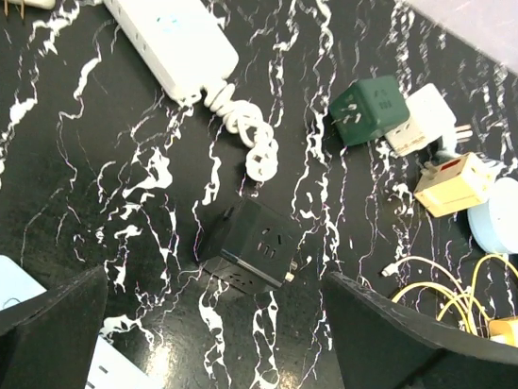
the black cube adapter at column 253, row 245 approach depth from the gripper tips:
3.8 in
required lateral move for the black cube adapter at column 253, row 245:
right
